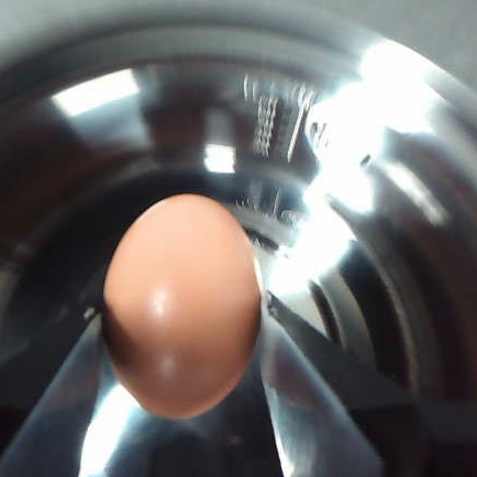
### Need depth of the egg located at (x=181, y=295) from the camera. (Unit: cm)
Roughly 11.0 cm.

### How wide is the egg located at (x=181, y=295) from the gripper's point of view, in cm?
Roughly 3.7 cm.

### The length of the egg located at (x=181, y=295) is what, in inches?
Maybe 2.2 in.

